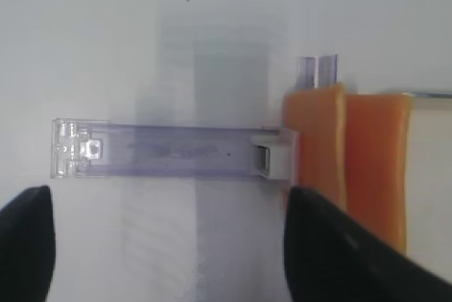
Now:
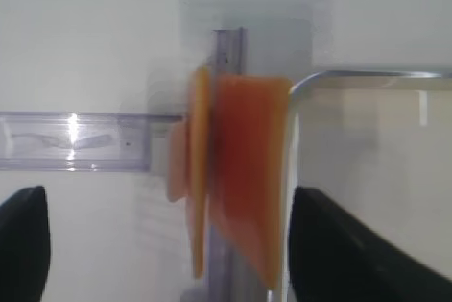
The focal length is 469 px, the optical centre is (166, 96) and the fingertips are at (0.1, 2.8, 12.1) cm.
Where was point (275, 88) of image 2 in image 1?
[400, 103]
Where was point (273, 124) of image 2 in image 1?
[401, 132]
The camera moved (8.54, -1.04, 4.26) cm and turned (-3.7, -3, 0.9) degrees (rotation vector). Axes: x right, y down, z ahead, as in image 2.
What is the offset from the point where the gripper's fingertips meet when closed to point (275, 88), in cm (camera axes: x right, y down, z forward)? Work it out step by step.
In image 1: (400, 103)
Lens distortion: small
With the camera's turn undone = (400, 103) rotated by (3.7, 3, -0.9) degrees = (432, 68)
Parallax in x = 432 - 275 = 157 px
Pixels from centre = 432 - 166 = 266 px
Depth = (focal length * move right - pixels from centre * move ahead) / parallax = (469 * 8.54 - 266 * 4.26) / 157 = (4005.26 - 1133.16) / 157 = 2872.1 / 157 = 18.3 cm
Right of the camera = (x - centre x) * depth / focal length = (275 - 166) * 18.3 / 469 = 4.3 cm
Down from the camera = (y - centre y) * depth / focal length = (88 - 96) * 18.3 / 469 = -0.3 cm
Offset = (right, down, depth) - fingertips = (4.3, -0.3, 18.3) - (0.1, 2.8, 12.1) = (4.2, -3.1, 6.2) cm
If I closed now, would that point be between the fingertips? no
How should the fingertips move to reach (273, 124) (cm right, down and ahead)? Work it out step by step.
In image 1: (401, 132)
Lens distortion: small
With the camera's turn undone = (401, 132) rotated by (3.7, 3, -0.9) degrees = (432, 98)
Parallax in x = 432 - 273 = 159 px
Pixels from centre = 432 - 166 = 266 px
Depth = (focal length * move right - pixels from centre * move ahead) / parallax = (469 * 8.54 - 266 * 4.26) / 159 = (4005.26 - 1133.16) / 159 = 2872.1 / 159 = 18.1 cm
Right of the camera = (x - centre x) * depth / focal length = (273 - 166) * 18.1 / 469 = 4.1 cm
Down from the camera = (y - centre y) * depth / focal length = (124 - 96) * 18.1 / 469 = 1.1 cm
Offset = (right, down, depth) - fingertips = (4.1, 1.1, 18.1) - (0.1, 2.8, 12.1) = (4.0, -1.7, 6.0) cm
If I closed now, would that point be between the fingertips? no
